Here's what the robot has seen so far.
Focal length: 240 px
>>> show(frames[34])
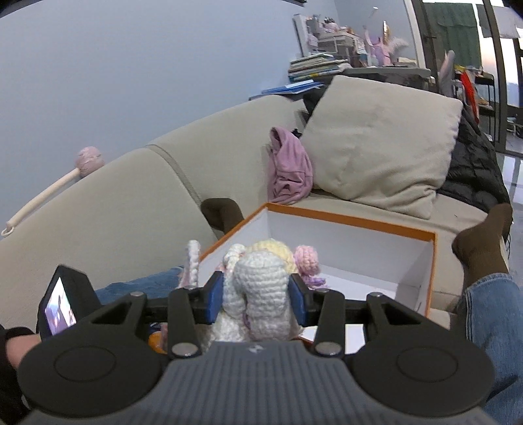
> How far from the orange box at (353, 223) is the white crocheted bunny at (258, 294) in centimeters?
28.4 cm.
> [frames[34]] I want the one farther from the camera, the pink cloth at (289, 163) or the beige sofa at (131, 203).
The pink cloth.
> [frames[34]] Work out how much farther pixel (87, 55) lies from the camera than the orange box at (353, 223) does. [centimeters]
9.3 cm.
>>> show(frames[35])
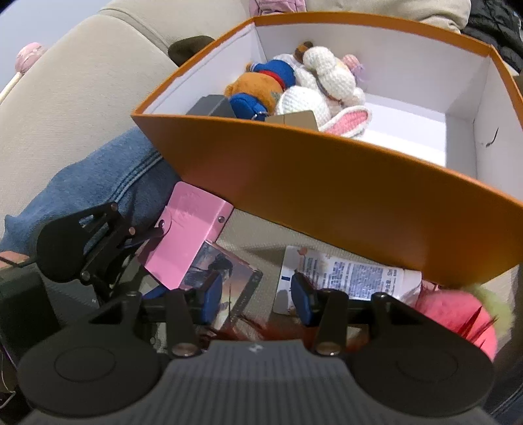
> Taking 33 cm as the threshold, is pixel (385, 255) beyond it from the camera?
No.
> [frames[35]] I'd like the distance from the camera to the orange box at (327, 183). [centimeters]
12.7 cm.
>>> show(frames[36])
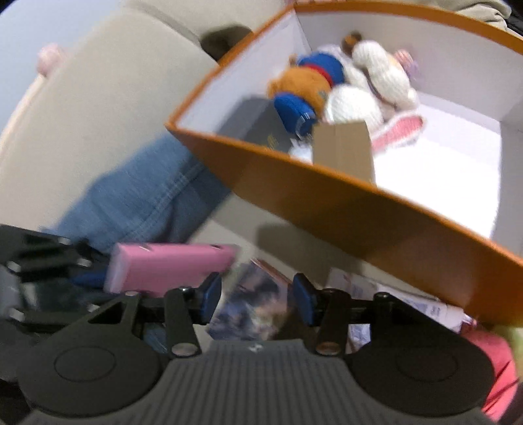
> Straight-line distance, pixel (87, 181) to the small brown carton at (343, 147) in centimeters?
32.7 cm.
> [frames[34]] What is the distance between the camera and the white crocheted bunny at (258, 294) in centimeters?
11.8 cm.
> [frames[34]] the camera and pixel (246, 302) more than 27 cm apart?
No.
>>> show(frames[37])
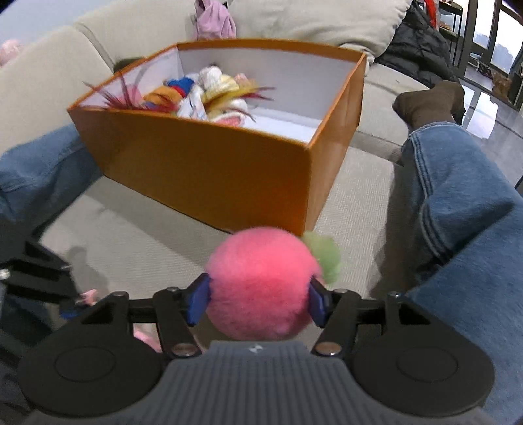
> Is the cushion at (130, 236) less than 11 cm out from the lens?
No.
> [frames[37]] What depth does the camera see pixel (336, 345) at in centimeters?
5.5 cm.
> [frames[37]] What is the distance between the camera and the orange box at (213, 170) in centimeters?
16.8 cm.
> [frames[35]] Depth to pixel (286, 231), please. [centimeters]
22.3 cm.
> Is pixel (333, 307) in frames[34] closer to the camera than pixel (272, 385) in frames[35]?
No.
